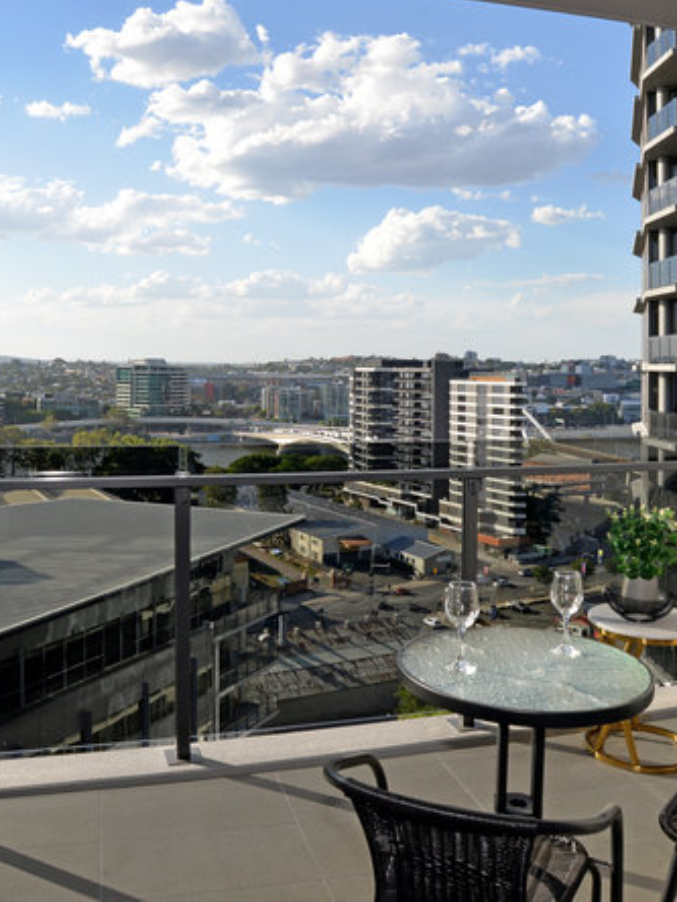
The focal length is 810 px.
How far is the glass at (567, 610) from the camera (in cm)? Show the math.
Edge pixels: (567, 567), (567, 656)
Physical size ≈ 24.6 cm
Size in pixels = 656 - 567 = 89 px
Depth = focal length · physical size / size in pixels = 810 · 24.6 / 89 = 223.9 cm
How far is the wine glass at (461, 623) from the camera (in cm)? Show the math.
Edge pixels: (461, 580), (461, 674)
Physical size ≈ 24.3 cm
Size in pixels = 674 - 580 = 94 px
Depth = focal length · physical size / size in pixels = 810 · 24.3 / 94 = 209.4 cm
